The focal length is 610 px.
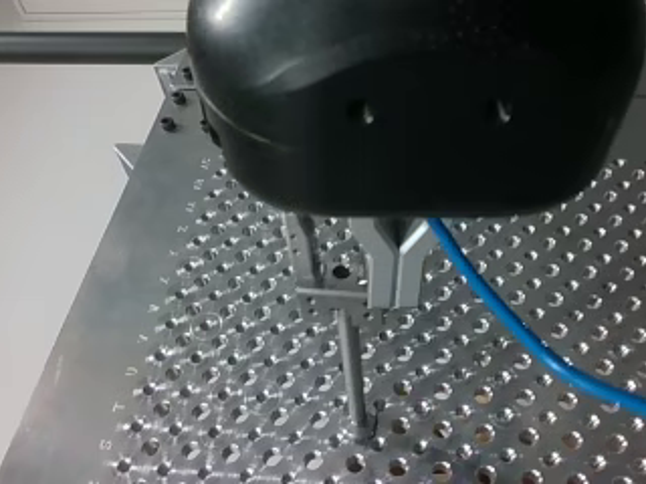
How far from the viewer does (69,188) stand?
1.47 meters

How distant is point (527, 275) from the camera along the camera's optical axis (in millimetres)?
340

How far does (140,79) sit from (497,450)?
162.6 centimetres

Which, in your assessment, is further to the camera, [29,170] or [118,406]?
[29,170]

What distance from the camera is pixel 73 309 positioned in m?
0.36

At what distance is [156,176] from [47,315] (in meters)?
0.96

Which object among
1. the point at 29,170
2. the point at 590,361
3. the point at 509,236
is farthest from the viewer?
the point at 29,170

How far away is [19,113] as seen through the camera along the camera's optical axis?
1661mm

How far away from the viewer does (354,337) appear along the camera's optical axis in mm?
227

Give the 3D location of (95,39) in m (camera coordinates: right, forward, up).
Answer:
(-0.211, 0.590, 0.189)

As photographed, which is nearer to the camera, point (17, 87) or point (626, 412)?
point (626, 412)

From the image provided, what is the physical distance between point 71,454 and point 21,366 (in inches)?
39.58

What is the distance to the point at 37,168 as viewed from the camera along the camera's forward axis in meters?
1.52

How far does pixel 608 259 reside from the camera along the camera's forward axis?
34.3 centimetres

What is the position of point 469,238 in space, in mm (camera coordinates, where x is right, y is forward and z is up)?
(87, 362, 2)

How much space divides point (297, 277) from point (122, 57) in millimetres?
469

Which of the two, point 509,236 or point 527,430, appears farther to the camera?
point 509,236

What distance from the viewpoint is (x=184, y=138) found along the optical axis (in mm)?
444

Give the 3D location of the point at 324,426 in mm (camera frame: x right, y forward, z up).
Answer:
(0, 299, -91)

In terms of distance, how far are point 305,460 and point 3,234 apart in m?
1.32

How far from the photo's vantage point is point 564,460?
275 millimetres

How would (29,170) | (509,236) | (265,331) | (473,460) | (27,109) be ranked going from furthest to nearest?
(27,109) → (29,170) → (509,236) → (265,331) → (473,460)

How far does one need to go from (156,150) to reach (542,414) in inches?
12.00
